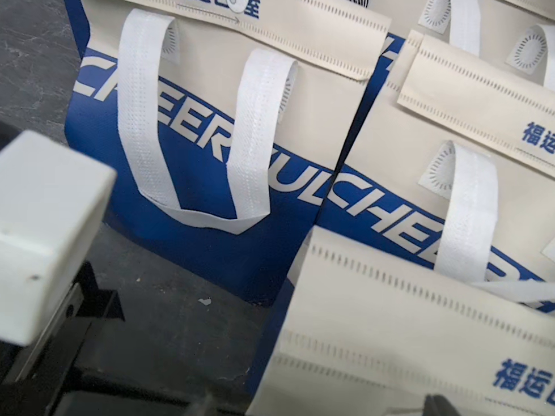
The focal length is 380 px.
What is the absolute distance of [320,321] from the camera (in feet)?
0.379

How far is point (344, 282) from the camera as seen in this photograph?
0.375 ft

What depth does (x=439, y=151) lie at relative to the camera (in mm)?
210

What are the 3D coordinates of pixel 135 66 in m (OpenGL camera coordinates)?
(-0.079, 0.076, -0.226)

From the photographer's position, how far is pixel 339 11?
0.197m

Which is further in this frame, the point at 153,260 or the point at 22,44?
the point at 22,44

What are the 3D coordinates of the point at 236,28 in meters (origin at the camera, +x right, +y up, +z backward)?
(-0.023, 0.100, -0.227)

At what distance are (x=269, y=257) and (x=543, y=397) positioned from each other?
207mm

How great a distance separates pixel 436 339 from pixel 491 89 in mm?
135

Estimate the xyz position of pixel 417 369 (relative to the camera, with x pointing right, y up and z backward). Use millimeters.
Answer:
(45, -48, -117)

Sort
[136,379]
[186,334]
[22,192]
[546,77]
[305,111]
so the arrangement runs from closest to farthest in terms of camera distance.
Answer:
[22,192] < [136,379] < [305,111] < [546,77] < [186,334]

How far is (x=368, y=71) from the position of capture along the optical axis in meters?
0.203

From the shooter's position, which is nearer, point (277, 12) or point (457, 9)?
point (277, 12)

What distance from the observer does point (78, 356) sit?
131 millimetres

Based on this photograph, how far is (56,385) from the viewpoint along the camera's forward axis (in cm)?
12.4

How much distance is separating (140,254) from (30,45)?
12.44 inches

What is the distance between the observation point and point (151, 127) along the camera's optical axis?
0.750 feet

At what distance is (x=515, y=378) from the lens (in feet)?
0.382

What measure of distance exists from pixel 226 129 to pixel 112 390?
0.545ft

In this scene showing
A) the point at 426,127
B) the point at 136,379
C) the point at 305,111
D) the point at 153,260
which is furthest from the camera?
the point at 153,260

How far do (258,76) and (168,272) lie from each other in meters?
0.235

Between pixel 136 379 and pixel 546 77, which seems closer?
pixel 136 379

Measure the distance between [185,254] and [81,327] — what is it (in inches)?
7.21
